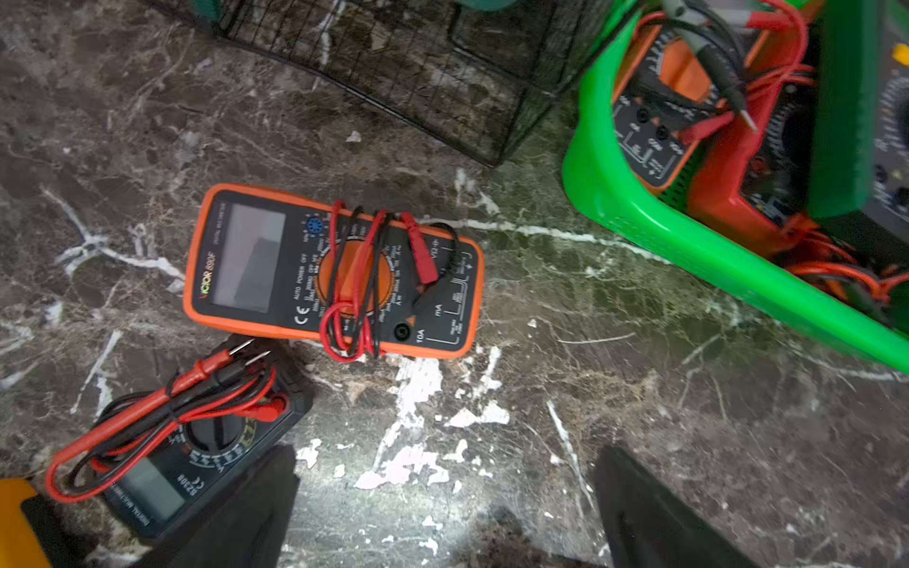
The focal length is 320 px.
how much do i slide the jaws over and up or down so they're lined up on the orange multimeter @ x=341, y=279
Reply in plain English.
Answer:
To line the gripper up with the orange multimeter @ x=341, y=279, it should move 2.4in left and 0.2in up.
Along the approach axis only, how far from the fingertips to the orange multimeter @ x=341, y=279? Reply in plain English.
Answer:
Along the tool axis, the orange multimeter @ x=341, y=279 sits beyond the tool tip by 4.1in.
